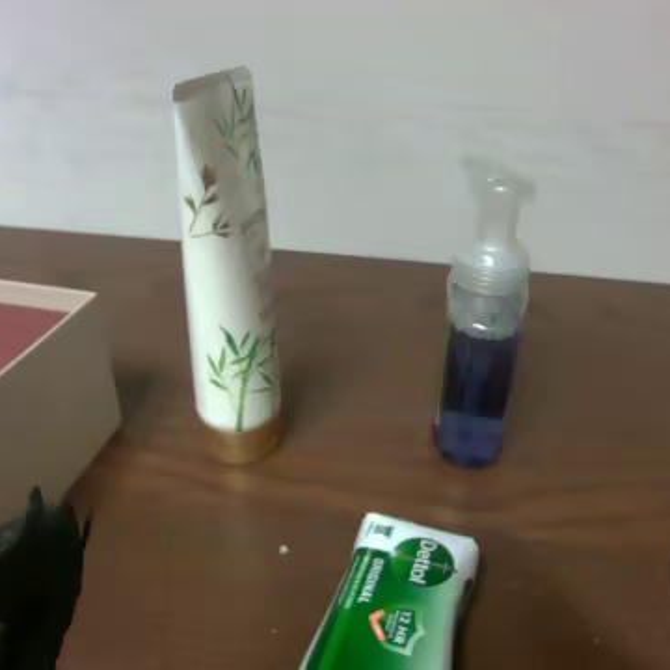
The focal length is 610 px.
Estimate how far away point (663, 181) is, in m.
0.549
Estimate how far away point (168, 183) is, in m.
0.606
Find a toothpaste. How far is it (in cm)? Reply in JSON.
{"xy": [402, 596], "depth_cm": 24.7}
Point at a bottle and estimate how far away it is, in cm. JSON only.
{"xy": [488, 272], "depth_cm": 31.4}
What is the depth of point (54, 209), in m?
0.636
